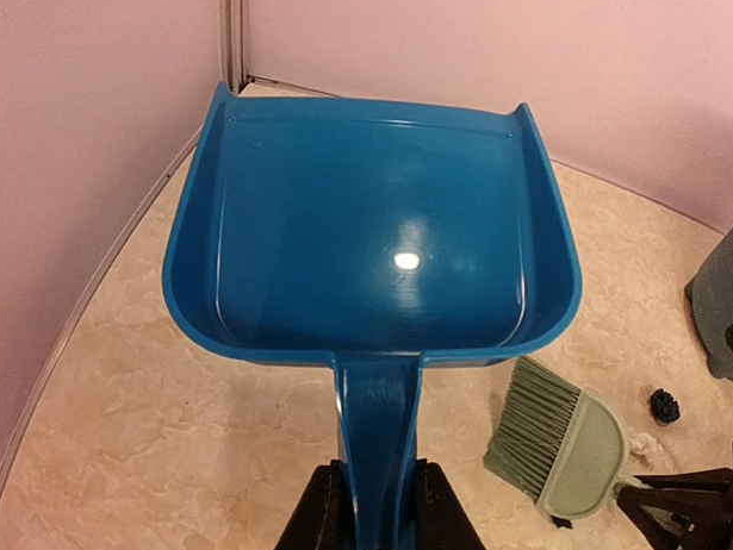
Guess how far point (140, 139) is from the lens. Answer in inches. Tell me briefly.
Answer: About 17.0 inches.
Give me the range from the camera to point (335, 214). Answer in inches. Tell me briefly.
Answer: Roughly 5.2 inches.
Depth to point (299, 222), please. Answer in inches. Tell me briefly.
Answer: Roughly 5.1 inches.
depth from camera for point (207, 322)
Answer in inches. Answer in a sentence.
Answer: I'd say 4.4 inches.
Say how far point (335, 214) is from point (299, 299). Answer in inches. Tell me briefly.
Answer: 1.2 inches
